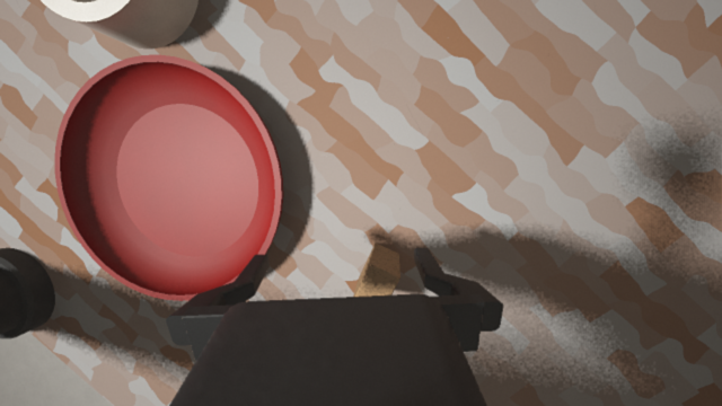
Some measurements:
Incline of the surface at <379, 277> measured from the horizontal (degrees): 0 deg
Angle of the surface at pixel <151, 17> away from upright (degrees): 0 deg
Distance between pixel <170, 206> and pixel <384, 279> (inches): 8 inches
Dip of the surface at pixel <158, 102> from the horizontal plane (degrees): 22 deg
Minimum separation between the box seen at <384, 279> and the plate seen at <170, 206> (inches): 3 inches
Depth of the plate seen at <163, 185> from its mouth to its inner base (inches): 1 inch
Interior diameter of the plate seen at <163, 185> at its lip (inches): 7 inches
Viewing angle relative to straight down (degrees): 11 deg
